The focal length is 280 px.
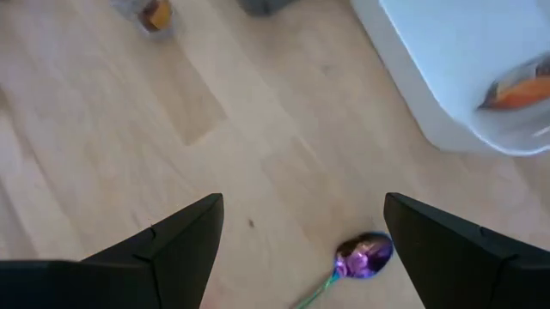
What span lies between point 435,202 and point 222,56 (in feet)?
0.75

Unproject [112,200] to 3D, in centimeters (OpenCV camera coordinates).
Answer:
(-15.8, 4.2, 26.5)

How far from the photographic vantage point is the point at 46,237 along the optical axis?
0.27 meters

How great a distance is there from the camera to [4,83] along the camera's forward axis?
11.60 inches

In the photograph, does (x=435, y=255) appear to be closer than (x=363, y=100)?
Yes

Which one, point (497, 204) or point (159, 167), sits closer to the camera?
point (497, 204)

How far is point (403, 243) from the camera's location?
93mm

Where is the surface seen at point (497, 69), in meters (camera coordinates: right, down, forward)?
(0.181, -0.072, 0.225)

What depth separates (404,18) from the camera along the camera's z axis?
0.24 m

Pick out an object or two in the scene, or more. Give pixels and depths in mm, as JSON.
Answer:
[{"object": "white tray", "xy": [455, 69], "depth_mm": 230}]

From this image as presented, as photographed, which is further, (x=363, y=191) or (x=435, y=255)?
(x=363, y=191)

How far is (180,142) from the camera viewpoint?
261 mm

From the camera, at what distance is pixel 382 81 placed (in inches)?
9.42

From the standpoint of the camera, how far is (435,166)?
22.7 cm

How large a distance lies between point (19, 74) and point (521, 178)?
1.594 ft

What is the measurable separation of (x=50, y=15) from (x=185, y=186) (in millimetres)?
241

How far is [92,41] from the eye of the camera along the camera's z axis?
28.4 cm

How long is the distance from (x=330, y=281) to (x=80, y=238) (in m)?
0.24
